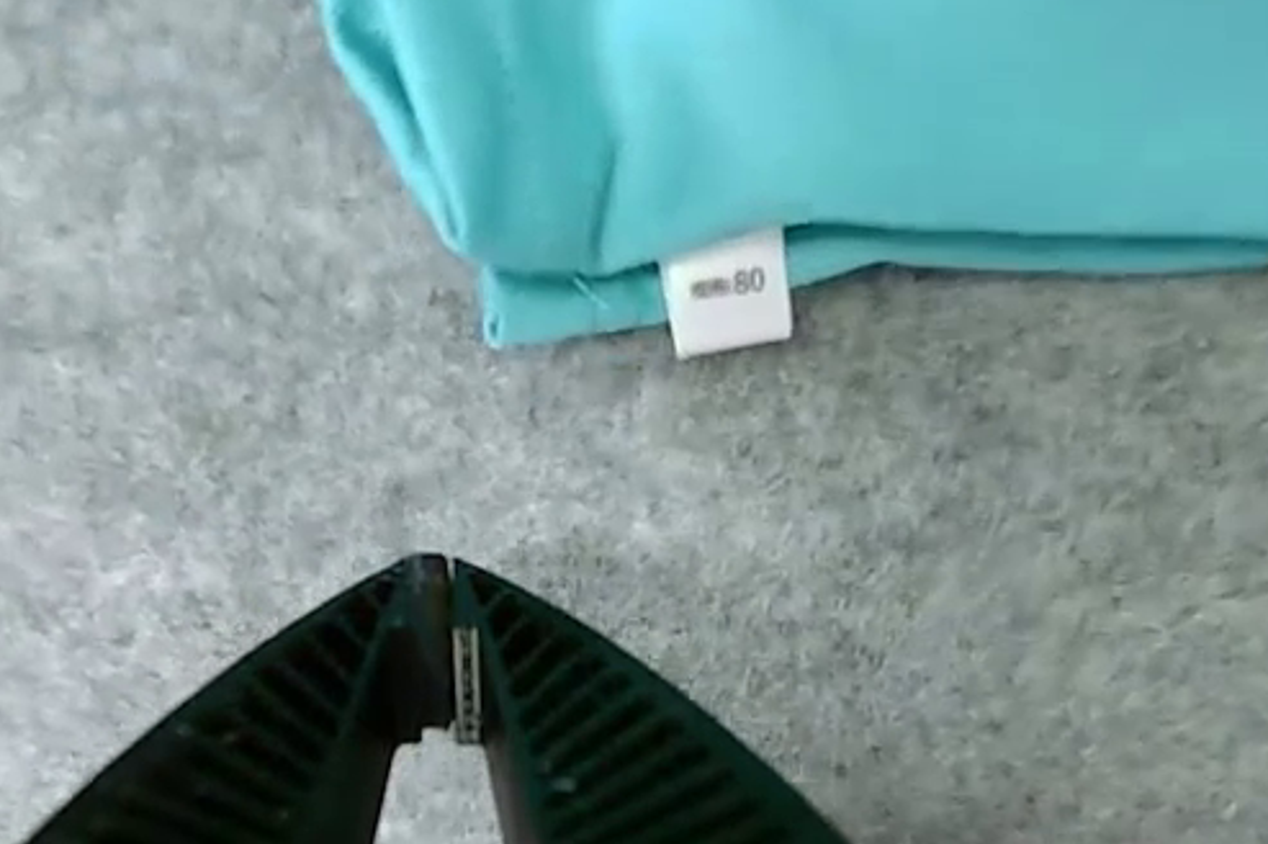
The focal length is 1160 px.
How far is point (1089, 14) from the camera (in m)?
0.128
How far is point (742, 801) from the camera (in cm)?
9.1
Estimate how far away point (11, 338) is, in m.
0.155
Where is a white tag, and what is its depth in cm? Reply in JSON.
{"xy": [729, 297], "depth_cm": 14.1}
